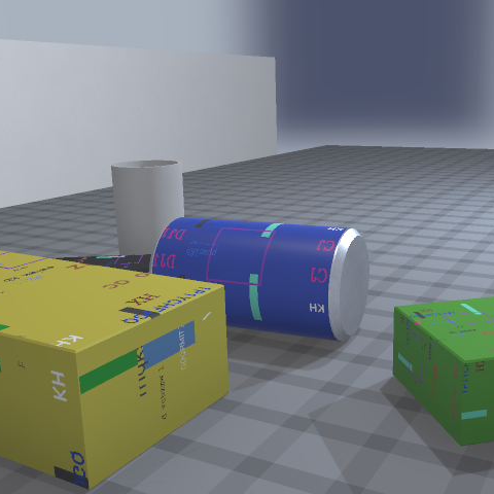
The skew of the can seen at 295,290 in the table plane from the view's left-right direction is 26 degrees.
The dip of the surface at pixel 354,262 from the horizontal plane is 90 degrees.
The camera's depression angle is 13 degrees.
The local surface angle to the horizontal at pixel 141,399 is 90 degrees.
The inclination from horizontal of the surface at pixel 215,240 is 38 degrees.
